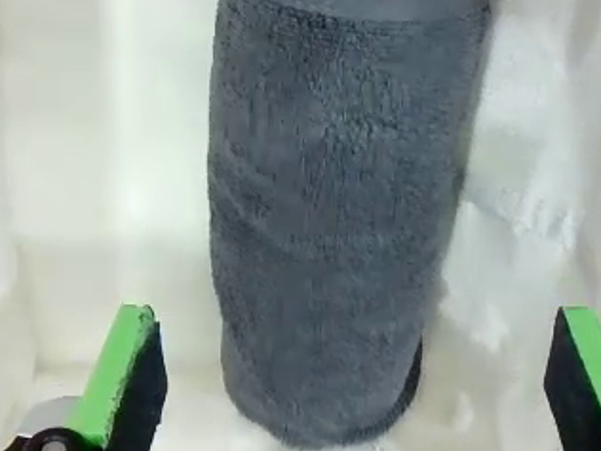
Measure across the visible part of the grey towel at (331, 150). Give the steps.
Real span ≈ 8.2 cm
Opposite edges: (209, 142), (466, 160)
Apparent span = √((466 - 209)² + (160 - 142)²) = 258 px
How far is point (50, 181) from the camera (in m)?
0.255
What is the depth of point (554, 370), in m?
0.130
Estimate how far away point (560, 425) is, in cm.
12.2
